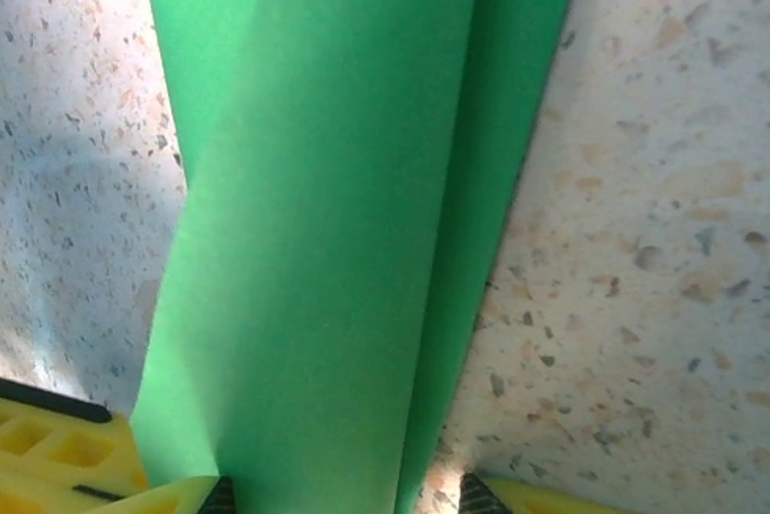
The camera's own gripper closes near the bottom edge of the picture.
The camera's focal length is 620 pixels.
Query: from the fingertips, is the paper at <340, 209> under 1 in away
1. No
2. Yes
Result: 1
